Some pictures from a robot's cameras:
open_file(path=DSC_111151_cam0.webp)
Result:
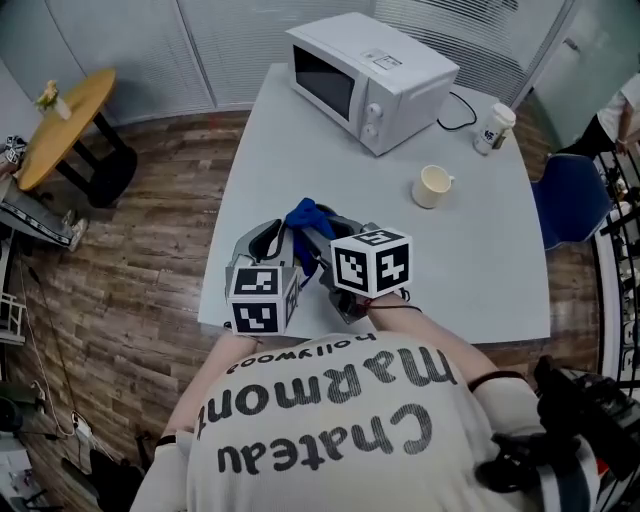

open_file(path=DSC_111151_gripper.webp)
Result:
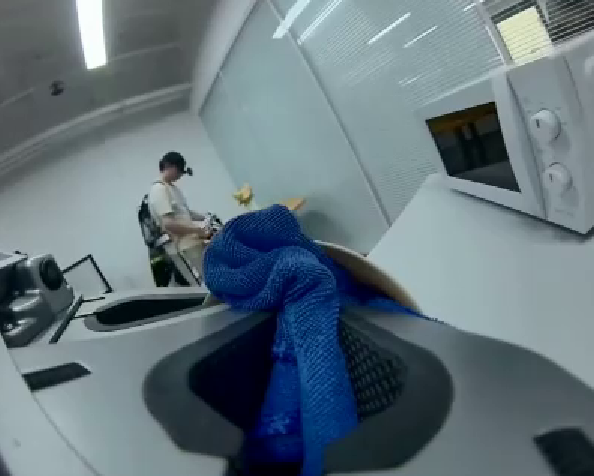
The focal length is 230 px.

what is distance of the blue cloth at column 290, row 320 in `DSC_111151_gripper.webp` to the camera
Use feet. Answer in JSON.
{"estimate_ft": 0.3}

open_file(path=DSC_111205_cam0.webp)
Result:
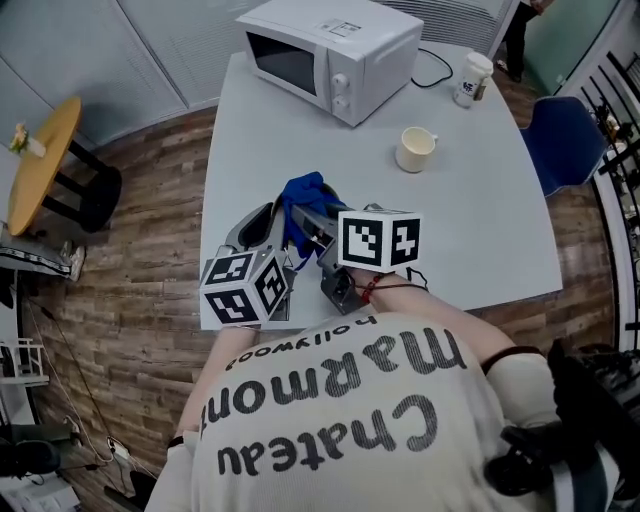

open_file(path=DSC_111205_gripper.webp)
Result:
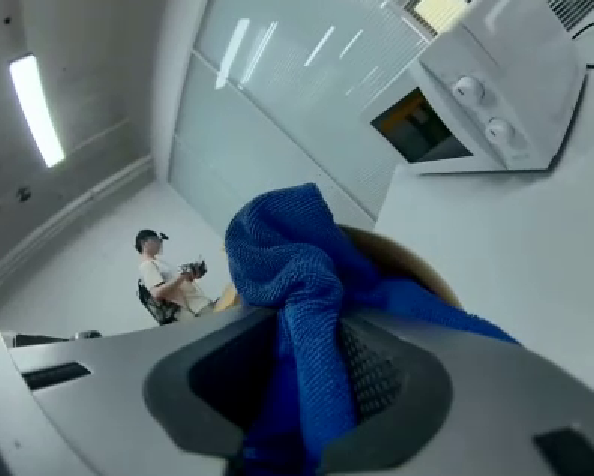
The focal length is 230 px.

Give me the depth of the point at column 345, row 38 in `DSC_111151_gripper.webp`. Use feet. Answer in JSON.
{"estimate_ft": 3.4}

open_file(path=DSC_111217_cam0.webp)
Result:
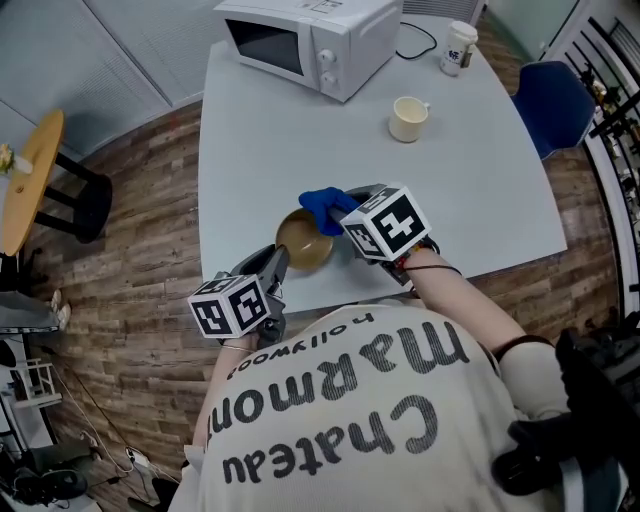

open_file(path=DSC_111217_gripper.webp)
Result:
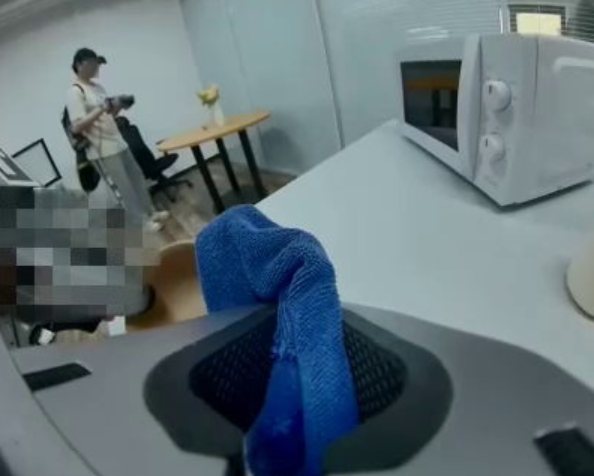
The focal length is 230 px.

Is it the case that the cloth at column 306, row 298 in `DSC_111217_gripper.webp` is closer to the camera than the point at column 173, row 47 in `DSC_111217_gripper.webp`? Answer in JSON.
{"estimate": true}

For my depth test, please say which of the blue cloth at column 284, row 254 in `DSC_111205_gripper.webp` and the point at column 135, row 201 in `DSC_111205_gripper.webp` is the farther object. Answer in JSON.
{"estimate": "point at column 135, row 201 in `DSC_111205_gripper.webp`"}

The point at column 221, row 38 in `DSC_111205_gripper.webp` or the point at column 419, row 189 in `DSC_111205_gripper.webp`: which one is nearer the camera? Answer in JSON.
{"estimate": "point at column 419, row 189 in `DSC_111205_gripper.webp`"}

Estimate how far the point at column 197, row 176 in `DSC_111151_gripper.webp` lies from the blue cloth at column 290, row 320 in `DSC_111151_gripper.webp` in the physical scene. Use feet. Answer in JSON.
{"estimate_ft": 10.6}

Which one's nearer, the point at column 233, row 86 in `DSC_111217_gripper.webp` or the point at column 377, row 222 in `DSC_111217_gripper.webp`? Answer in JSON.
{"estimate": "point at column 377, row 222 in `DSC_111217_gripper.webp`"}

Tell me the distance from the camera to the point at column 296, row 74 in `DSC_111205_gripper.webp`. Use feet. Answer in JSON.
{"estimate_ft": 3.9}

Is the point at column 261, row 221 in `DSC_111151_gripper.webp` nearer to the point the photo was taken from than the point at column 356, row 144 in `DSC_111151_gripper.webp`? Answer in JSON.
{"estimate": true}

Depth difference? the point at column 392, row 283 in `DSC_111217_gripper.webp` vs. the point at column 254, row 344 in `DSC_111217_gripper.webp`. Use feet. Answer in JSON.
{"estimate_ft": 0.6}

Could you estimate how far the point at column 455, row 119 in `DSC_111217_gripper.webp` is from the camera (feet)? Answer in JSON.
{"estimate_ft": 1.0}

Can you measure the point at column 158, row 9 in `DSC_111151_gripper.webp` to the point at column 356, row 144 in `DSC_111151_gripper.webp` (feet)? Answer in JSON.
{"estimate_ft": 9.2}

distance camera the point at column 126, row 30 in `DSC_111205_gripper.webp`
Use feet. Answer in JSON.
{"estimate_ft": 4.9}

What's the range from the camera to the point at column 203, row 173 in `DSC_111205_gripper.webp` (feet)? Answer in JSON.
{"estimate_ft": 7.8}

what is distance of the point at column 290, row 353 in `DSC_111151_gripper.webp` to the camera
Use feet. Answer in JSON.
{"estimate_ft": 0.3}

